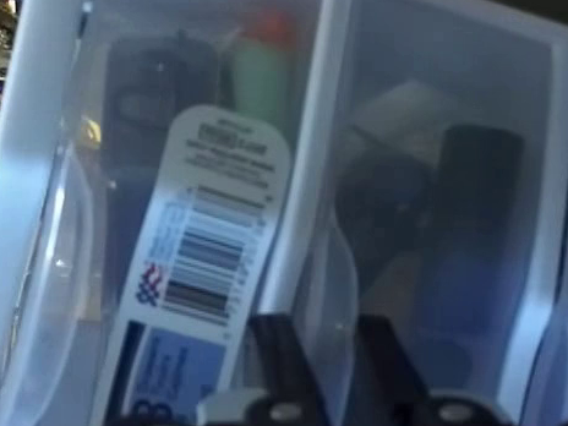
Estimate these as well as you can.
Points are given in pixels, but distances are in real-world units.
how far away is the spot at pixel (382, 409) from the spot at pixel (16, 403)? Around 6.8 cm.
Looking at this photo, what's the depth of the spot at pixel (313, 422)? Around 12.5 cm.
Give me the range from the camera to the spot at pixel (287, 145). Around 17.8 cm.
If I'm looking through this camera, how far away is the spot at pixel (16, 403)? Around 16.2 cm.
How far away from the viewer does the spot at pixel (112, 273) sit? Around 16.9 cm.
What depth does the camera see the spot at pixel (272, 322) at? Around 16.2 cm.
